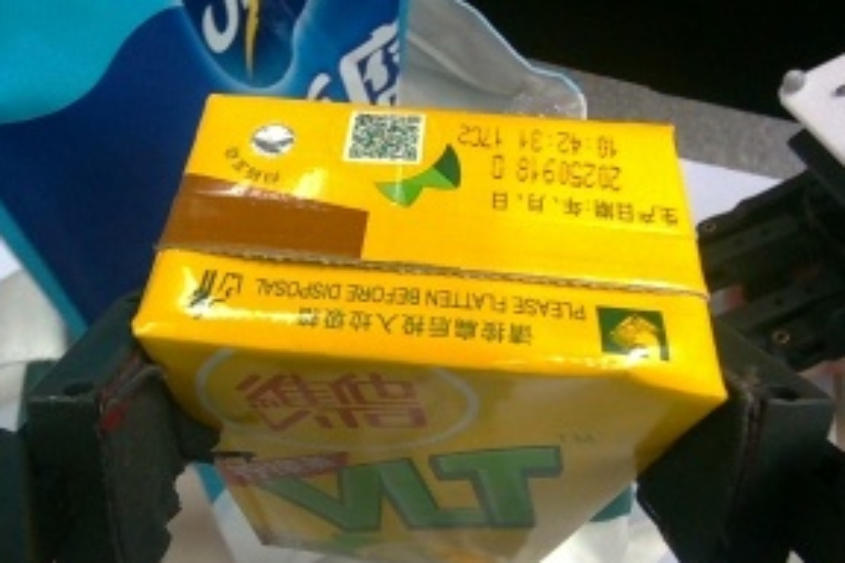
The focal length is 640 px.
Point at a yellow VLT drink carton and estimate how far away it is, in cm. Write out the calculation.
Pixel: (421, 318)
Edge pixels: (136, 319), (713, 360)
Apparent span = √((713 − 136)² + (360 − 319)²) = 578 px
Real span ≈ 6.7 cm
Distance from the camera = focal length × real span ÷ apparent span = 640 × 6.7 ÷ 578 = 7.4 cm
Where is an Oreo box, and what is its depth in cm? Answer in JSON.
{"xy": [60, 54], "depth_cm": 11.0}
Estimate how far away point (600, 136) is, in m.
0.09
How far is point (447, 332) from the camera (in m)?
0.07
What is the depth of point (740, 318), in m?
0.24
